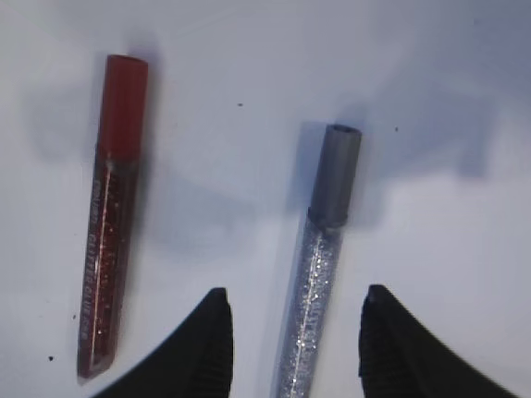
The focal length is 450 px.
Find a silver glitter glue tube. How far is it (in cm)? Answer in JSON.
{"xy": [316, 278], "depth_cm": 16.1}
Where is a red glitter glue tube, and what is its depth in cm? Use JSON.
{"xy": [112, 212], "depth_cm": 15.9}
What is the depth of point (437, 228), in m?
0.16
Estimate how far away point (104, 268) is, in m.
0.17
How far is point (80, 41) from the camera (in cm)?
15.1
